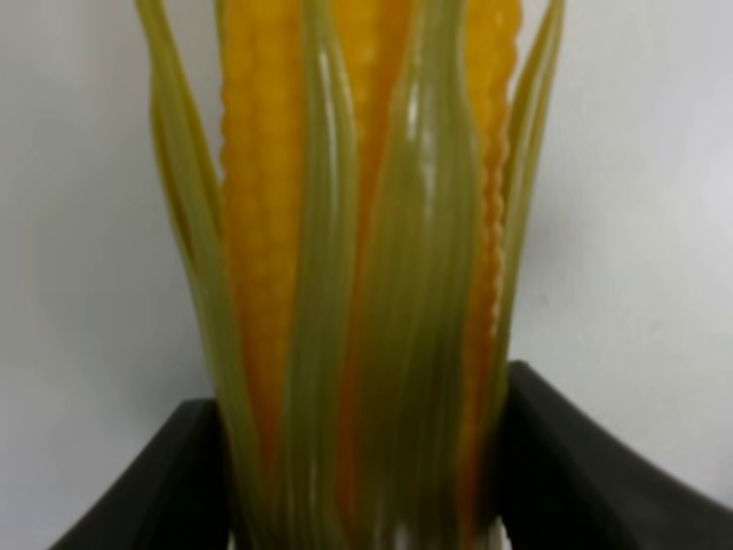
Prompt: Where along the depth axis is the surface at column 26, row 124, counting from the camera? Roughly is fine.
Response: Its depth is about 14 cm.

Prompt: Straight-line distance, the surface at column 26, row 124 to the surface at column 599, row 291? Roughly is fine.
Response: approx 13 cm

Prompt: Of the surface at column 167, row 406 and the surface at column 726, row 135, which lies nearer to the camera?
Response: The surface at column 726, row 135, by the look of it.

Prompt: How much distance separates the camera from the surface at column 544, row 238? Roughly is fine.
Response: I'd estimate 15 cm.

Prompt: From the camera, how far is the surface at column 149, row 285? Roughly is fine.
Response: It's roughly 15 cm from the lens.

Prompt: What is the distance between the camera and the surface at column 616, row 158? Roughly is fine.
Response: That's 14 cm.

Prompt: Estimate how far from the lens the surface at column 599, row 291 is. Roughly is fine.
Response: Estimated at 15 cm.

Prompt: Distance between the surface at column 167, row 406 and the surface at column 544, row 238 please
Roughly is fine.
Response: roughly 9 cm

